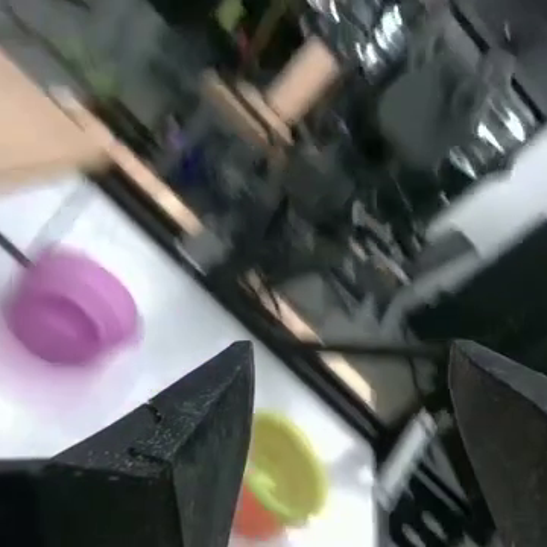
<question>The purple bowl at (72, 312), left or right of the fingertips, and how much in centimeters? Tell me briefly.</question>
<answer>Estimate: 23.3 cm left.</answer>
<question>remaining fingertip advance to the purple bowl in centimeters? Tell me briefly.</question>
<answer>Still 32.7 cm.</answer>
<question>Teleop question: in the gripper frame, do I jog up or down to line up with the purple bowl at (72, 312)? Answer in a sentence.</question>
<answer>It's down in the gripper's frame.</answer>
